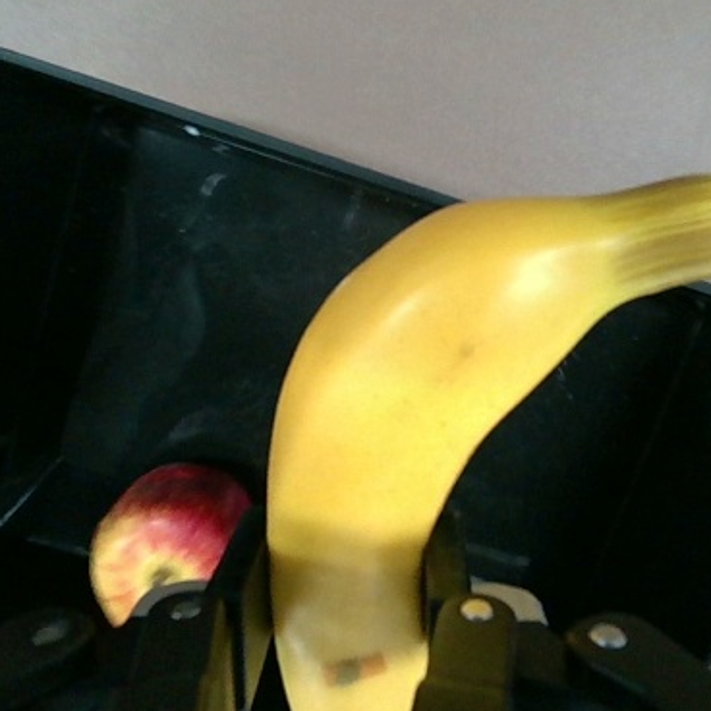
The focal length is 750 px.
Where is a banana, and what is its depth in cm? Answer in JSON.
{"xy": [453, 321], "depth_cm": 12.2}
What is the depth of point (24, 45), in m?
0.331
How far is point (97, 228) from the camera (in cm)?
34.4
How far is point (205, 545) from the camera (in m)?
0.308
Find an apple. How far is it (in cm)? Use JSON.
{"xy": [169, 528], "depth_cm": 30.7}
